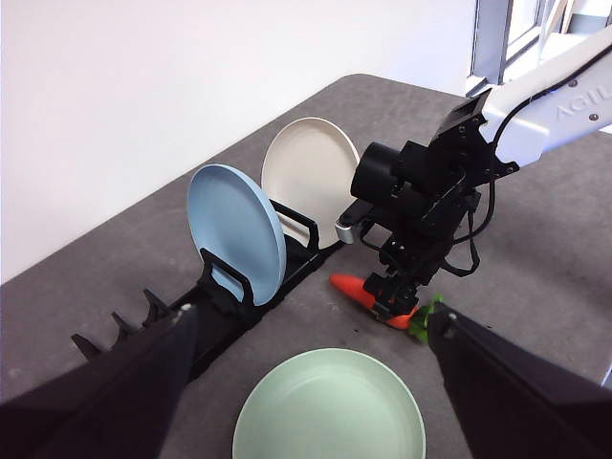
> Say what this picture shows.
A robot arm reaches over a dark tabletop with a black dish rack, several plates and an orange-red carrot-like item with a green top.
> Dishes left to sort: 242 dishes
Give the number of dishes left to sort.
242 dishes
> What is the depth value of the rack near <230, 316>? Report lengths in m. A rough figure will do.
0.61 meters
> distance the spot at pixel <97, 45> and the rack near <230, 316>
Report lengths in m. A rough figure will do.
0.49 meters
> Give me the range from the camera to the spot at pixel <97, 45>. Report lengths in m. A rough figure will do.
0.70 meters
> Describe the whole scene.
A blue plate and a cream plate stand in a black rack on a dark grey table, while a pale green plate lies flat in front. A white robot arm with a black gripper and cables reaches in from the right, over an orange-red carrot-like object. Dark, blurry gripper fingers show at the bottom corners, and a white surface fills the upper left.
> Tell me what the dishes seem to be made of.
Probably plastic
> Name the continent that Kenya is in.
Kenya is in Africa.
